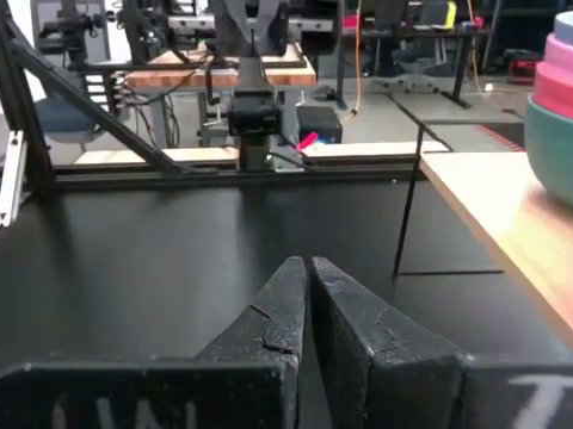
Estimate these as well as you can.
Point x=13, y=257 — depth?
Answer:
18.9 inches.
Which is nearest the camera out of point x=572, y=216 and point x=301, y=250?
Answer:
Point x=572, y=216.
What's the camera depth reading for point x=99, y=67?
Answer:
66.6 inches.
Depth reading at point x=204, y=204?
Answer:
23.9 inches.
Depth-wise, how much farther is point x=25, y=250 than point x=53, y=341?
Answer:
5.2 inches.
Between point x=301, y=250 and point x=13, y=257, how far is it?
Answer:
14.4 inches.
